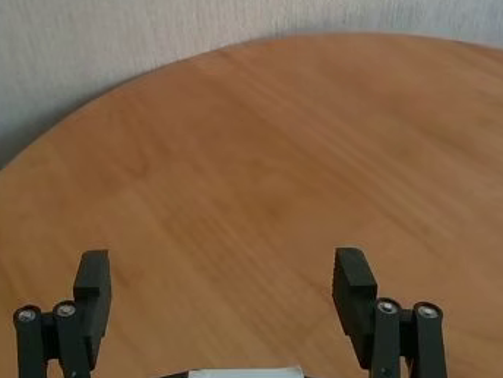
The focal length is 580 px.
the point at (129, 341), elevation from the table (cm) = 0.0
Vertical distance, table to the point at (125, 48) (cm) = 3.0
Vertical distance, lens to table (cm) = 31.8
